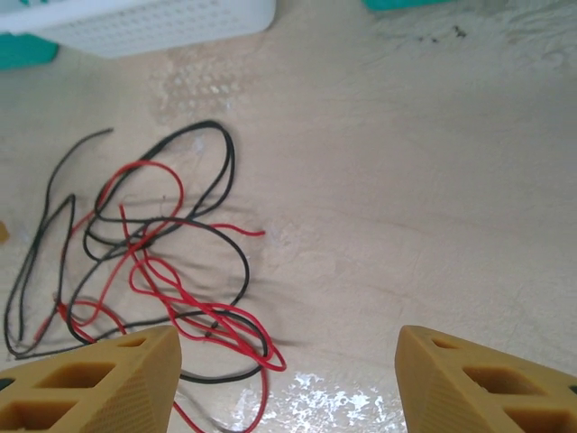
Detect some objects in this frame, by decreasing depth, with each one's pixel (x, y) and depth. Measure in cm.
- teal plastic container: [25, 50], 37.2 cm
- black wire: [118, 248], 31.1 cm
- red wire: [145, 267], 30.6 cm
- white plastic basket: [103, 28], 28.0 cm

